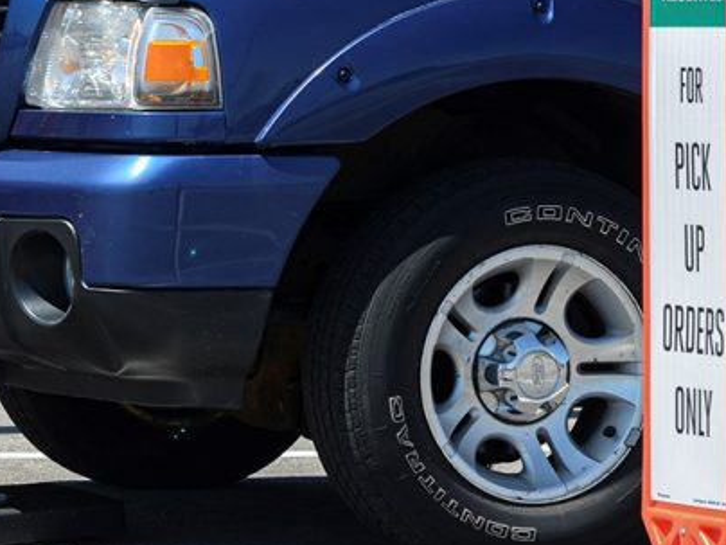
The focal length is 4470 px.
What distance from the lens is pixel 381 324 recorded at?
30.2 ft

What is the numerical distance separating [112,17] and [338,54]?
0.48 meters

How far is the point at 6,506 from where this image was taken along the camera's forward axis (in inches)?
398

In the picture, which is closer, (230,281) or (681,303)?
(681,303)

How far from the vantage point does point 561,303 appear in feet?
31.1

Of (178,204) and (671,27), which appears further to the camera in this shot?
(178,204)

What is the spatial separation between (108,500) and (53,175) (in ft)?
4.23

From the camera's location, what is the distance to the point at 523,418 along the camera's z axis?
31.1ft

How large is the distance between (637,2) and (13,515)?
1.85 m

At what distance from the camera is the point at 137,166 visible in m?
9.02

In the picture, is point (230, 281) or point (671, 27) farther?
point (230, 281)

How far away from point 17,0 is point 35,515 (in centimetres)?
127

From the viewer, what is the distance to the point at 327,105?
30.0 feet

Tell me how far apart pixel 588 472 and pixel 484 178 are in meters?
0.68

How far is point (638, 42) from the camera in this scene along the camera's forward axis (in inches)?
371

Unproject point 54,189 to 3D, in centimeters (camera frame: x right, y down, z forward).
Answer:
(-63, -17, 913)

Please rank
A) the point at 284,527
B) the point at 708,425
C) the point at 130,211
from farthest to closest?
the point at 284,527
the point at 130,211
the point at 708,425

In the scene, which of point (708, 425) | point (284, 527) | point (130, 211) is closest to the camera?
point (708, 425)

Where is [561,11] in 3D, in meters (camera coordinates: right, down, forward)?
(0.41, -0.54, 9.32)

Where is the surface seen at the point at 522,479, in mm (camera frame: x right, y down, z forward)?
(339, 441, 9573)

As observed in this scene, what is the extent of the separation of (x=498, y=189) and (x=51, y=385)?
105cm

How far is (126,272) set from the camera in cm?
900

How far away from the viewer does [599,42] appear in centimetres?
935
